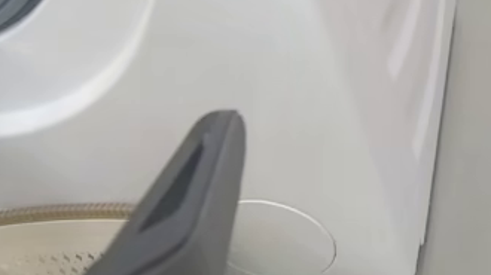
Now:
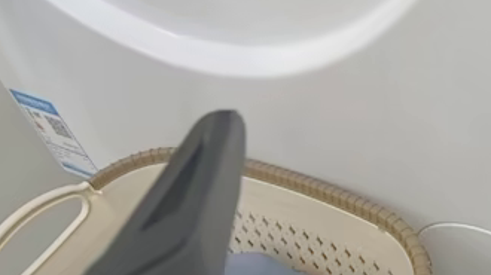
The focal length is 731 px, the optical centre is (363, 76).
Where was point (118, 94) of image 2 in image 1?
out of view
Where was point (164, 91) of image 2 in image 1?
out of view
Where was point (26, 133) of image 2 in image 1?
out of view
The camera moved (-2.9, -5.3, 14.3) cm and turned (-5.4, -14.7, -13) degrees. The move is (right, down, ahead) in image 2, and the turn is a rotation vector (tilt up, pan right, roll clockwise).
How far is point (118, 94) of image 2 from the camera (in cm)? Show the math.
In image 1: out of view, so can't triangulate
Depth by eye ~ 57.2 cm
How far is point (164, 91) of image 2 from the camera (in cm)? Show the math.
In image 1: out of view, so can't triangulate
Depth by eye ~ 53.0 cm
